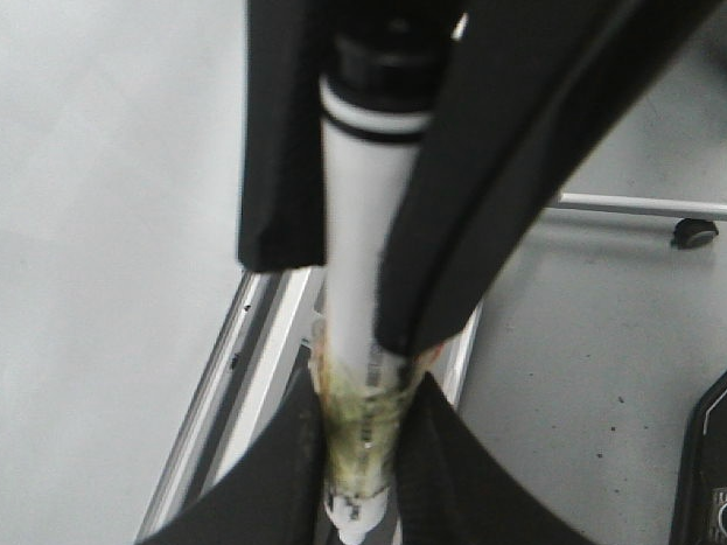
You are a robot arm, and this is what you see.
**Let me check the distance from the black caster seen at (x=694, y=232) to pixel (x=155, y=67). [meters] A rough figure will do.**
1.06 meters.

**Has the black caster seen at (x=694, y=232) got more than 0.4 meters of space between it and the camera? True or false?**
True.

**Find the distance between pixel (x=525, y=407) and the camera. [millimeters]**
1062 millimeters.

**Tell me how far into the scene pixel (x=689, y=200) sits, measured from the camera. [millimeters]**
1096 millimeters.

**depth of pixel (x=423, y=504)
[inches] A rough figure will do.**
3 inches.

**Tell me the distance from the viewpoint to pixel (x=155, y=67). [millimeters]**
250 millimeters.

